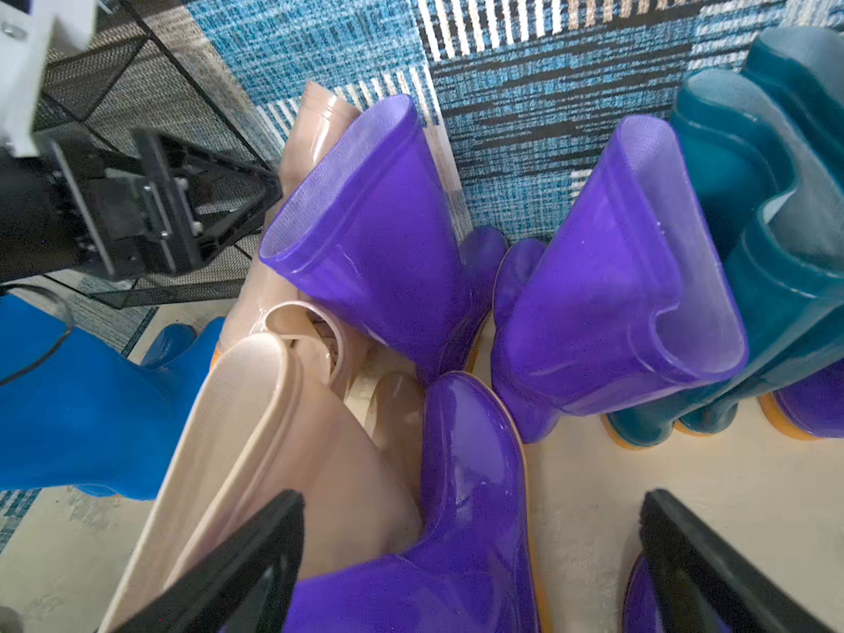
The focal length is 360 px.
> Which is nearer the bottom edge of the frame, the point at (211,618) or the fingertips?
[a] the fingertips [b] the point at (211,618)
b
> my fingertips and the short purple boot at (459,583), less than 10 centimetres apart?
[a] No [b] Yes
a
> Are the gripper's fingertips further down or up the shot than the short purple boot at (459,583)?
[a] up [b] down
a
